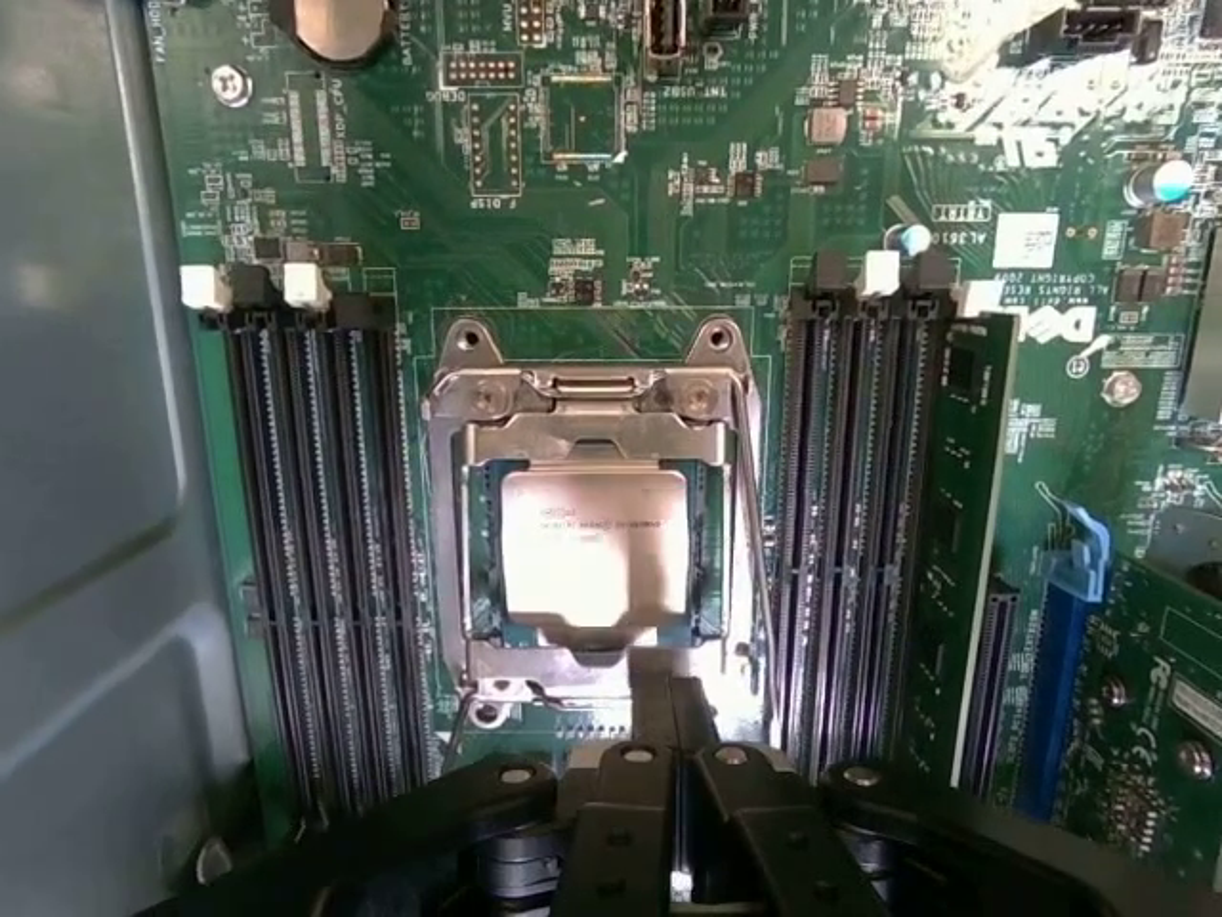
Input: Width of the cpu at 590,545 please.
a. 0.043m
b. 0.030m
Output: a
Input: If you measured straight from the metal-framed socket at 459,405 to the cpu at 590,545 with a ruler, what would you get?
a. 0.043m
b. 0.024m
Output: a
